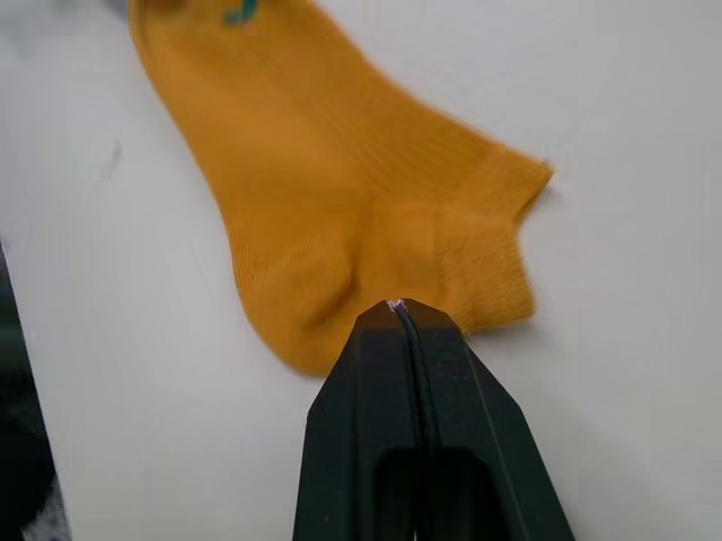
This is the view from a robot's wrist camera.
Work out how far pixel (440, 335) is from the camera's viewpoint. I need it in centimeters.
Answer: 7.3 centimeters
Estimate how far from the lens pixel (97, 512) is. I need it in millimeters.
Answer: 100 millimeters
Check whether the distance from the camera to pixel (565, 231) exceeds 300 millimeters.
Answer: No
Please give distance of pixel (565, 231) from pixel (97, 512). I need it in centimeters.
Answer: 13.8 centimeters
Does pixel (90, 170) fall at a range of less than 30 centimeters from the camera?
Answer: Yes
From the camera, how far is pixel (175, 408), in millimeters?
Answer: 110 millimeters
